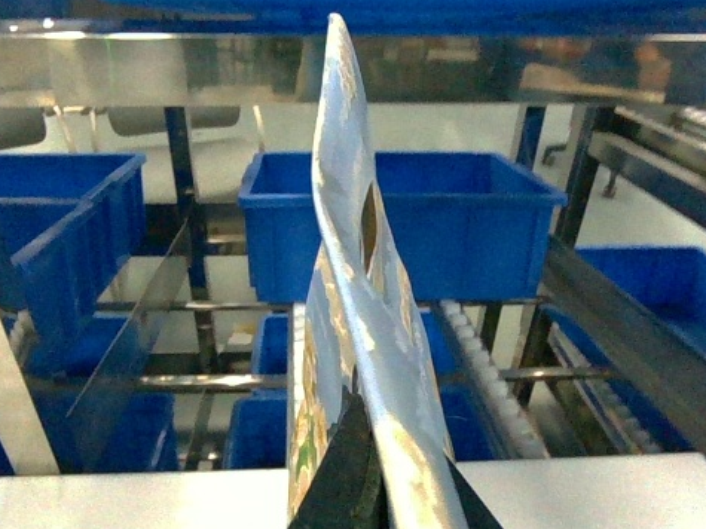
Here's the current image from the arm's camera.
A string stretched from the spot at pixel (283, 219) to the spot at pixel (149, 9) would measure 52.9 centimetres.
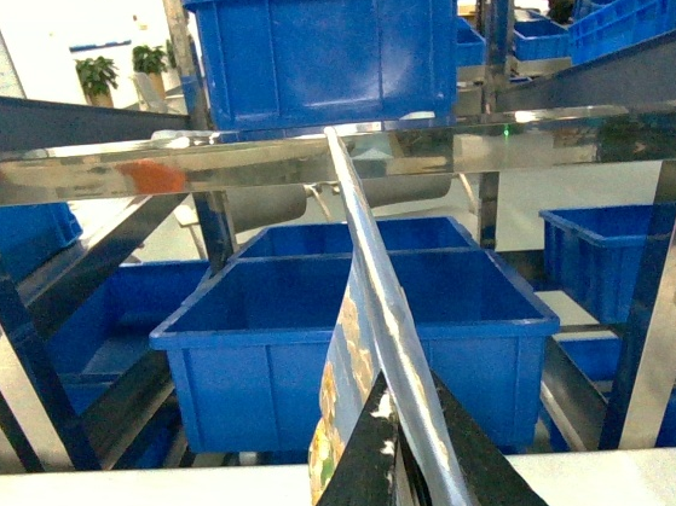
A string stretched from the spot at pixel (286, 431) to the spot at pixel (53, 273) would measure 37.8 centimetres.
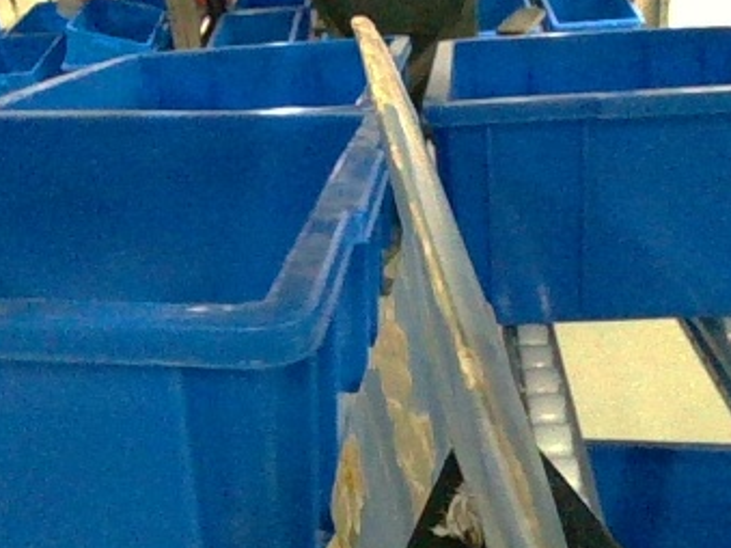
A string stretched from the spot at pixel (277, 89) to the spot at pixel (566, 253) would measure 46.9 centimetres.
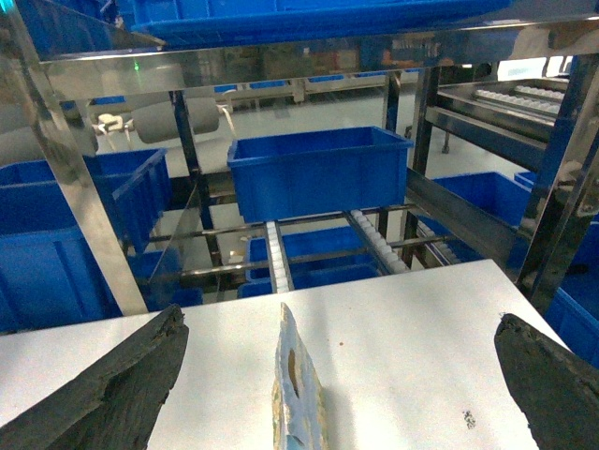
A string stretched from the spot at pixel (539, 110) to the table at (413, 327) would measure 83.4 centimetres.
